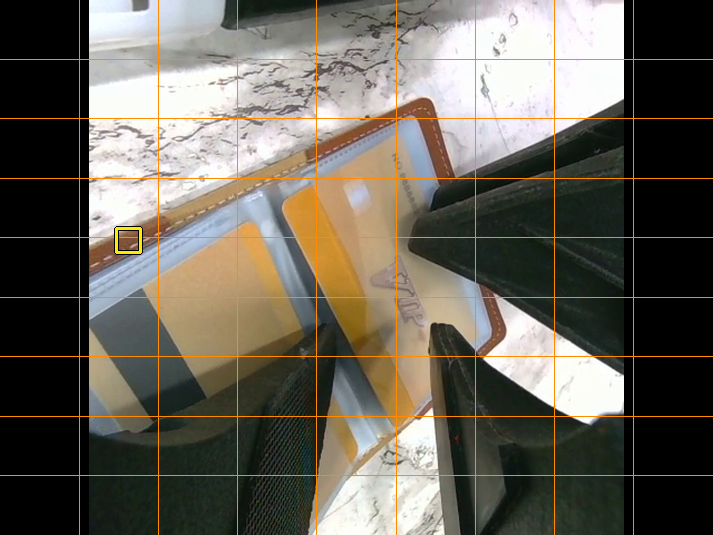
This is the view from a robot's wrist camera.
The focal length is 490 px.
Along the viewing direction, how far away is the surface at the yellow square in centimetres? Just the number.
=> 11.4
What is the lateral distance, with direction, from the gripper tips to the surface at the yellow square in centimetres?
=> left 5.8
